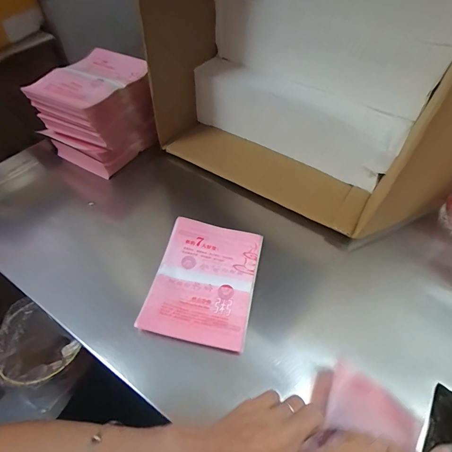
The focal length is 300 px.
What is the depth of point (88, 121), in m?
0.457
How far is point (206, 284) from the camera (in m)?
0.382
